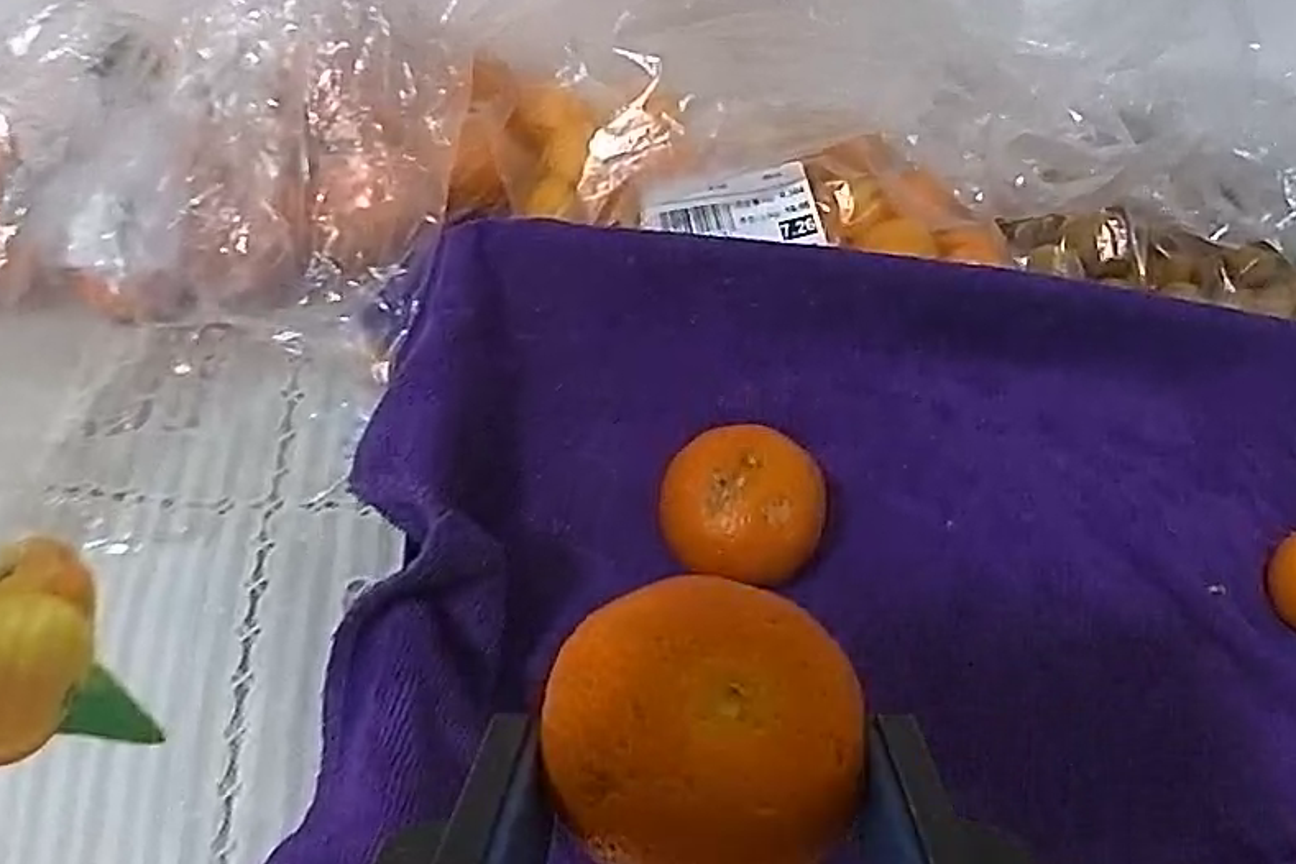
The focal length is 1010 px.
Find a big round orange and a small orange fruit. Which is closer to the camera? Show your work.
Big round orange: at (703, 713), depth ≈ 10.8 cm
Small orange fruit: at (739, 491), depth ≈ 23.9 cm
Depths: 10.8 < 23.9
Closer to the camera: big round orange
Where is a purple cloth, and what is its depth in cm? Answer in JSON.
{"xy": [1068, 477], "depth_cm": 30.5}
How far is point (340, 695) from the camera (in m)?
0.19
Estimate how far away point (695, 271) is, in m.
0.29
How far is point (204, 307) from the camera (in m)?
0.27
